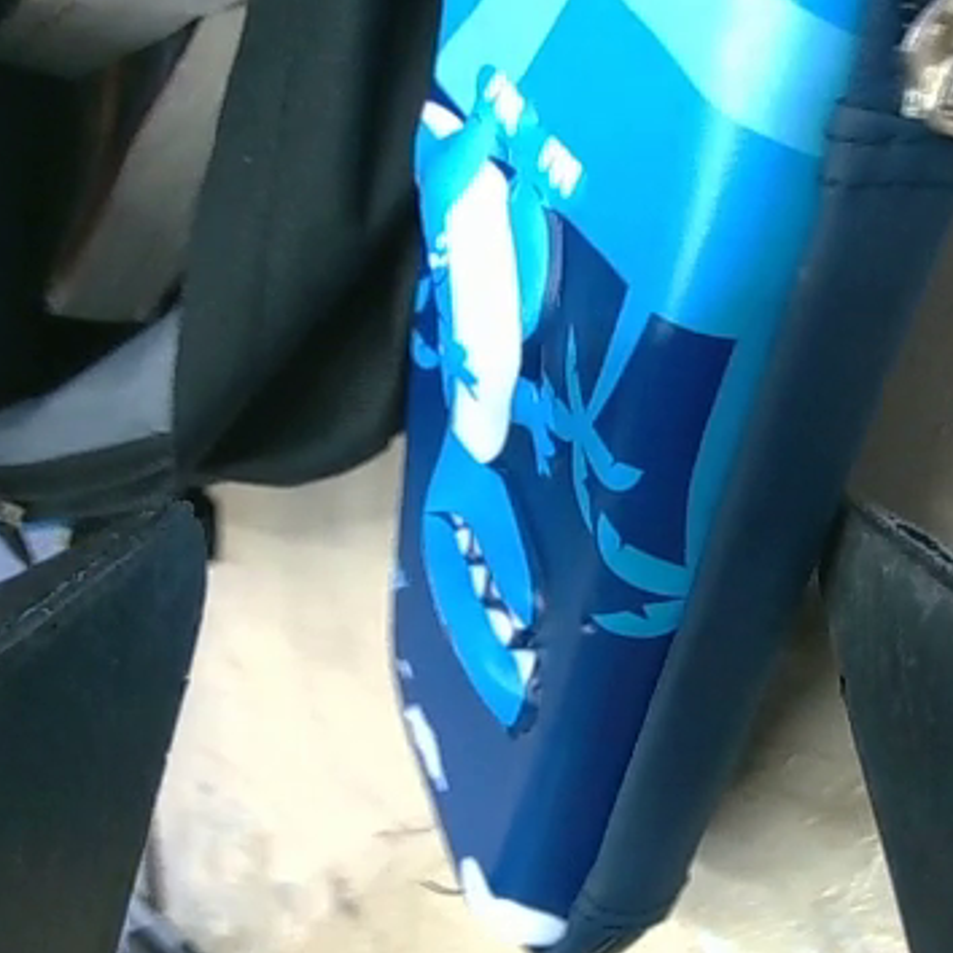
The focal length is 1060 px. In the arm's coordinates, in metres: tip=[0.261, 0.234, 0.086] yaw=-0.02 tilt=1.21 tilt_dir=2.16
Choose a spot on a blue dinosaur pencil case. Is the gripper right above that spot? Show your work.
Blue dinosaur pencil case: pixel (658, 270)
Going straight down, the gripper lands at: (549, 517)
Offset right in the image ≈ 0.034 m
Offset up in the image ≈ 0.032 m
Image right, in the arm's axes = (cos(yaw), sin(yaw)) = (cos(-0.02), sin(-0.02)) = (1.000, -0.020)
Image up, in the arm's axes = (-sin(yaw), cos(yaw)) = (0.020, 1.000)
Move = offset right × image right + offset up × image up = 0.034 × (1.000, -0.020) + 0.032 × (0.020, 1.000) = (0.035, 0.031) m
New position = tip + move = (0.261, 0.234) + (0.035, 0.031) = (0.296, 0.265) m
Distance to move = √(0.035² + 0.031²) = 0.047 m
Lined up (within 0.02 m)? 0.047 ≥ 0.02, so no
